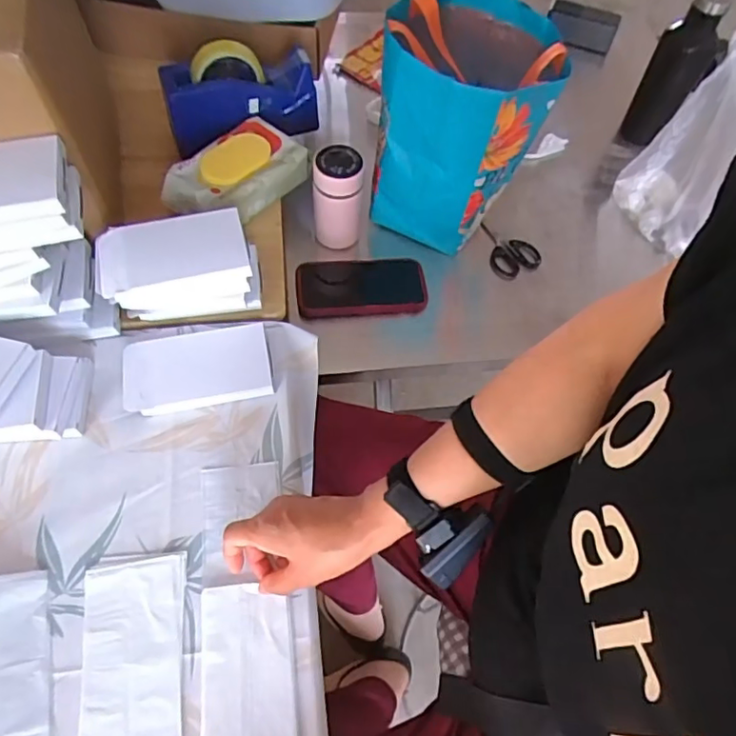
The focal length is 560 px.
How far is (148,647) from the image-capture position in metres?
0.493

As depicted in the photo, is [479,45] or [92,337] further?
[479,45]

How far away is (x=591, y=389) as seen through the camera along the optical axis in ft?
1.281

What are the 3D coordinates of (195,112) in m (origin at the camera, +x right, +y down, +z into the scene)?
(-0.236, -0.349, 0.766)

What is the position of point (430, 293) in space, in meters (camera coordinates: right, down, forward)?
(0.085, -0.101, 0.759)

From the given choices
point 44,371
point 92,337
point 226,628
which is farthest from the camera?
point 92,337

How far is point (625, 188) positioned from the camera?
0.851 metres

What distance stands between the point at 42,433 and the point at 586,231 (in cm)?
77.4

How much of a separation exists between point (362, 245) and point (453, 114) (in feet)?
0.758

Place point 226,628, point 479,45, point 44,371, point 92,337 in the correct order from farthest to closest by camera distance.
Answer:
point 479,45, point 92,337, point 44,371, point 226,628

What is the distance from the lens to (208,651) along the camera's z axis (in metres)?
0.494

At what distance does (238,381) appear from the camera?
62.2 centimetres

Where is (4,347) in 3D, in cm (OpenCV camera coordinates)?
(-36.2, -2.1, 55.7)

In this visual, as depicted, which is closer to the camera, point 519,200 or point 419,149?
point 419,149

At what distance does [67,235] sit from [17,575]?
12.69 inches

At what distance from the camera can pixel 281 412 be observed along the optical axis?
61.5 cm

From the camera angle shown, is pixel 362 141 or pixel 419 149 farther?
pixel 362 141

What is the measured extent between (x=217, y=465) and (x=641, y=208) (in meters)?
0.708

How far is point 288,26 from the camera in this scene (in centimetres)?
83.0

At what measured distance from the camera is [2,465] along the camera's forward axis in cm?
57.3

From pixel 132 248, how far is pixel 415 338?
351 mm

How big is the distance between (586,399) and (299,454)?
315 mm

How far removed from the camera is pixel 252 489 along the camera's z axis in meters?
0.572
